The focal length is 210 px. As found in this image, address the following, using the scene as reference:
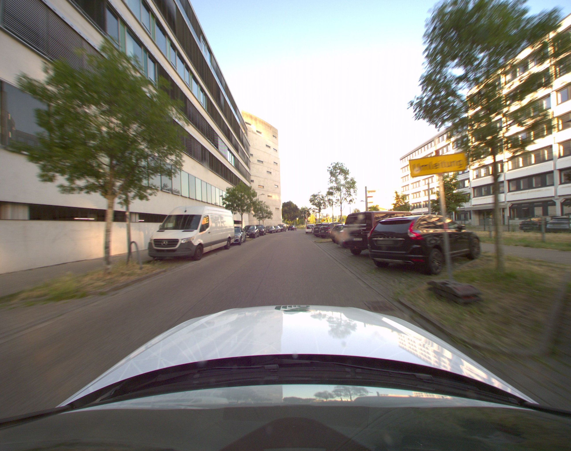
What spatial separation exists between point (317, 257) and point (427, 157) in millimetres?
6722

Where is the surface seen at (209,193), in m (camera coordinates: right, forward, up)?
(-9.06, 24.09, 3.43)

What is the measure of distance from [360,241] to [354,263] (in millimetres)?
1390

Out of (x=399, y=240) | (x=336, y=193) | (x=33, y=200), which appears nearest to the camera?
(x=399, y=240)

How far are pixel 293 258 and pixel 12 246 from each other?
9.74 metres

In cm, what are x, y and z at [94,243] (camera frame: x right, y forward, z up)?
(-917, 1004, -90)

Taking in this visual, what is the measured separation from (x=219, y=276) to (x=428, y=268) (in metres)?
5.92

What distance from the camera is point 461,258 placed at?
7.60 meters

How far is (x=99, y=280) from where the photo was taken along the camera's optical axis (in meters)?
5.40

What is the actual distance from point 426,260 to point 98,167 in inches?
374

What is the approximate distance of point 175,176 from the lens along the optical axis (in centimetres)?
778

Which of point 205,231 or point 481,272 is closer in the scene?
point 481,272

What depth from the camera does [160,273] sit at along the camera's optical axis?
22.4ft

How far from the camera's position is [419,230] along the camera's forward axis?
5838 mm

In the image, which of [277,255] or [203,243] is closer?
[203,243]

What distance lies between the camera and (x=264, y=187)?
5486 centimetres

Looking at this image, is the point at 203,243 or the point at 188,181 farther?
the point at 188,181

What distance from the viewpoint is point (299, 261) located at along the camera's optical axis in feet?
29.2

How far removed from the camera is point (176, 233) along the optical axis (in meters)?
8.86

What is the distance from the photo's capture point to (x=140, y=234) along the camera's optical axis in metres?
13.0

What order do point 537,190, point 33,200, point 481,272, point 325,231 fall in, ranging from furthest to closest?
1. point 537,190
2. point 325,231
3. point 33,200
4. point 481,272

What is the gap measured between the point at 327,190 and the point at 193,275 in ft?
52.7

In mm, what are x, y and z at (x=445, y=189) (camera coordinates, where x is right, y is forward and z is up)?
(23025, 31545, 4998)
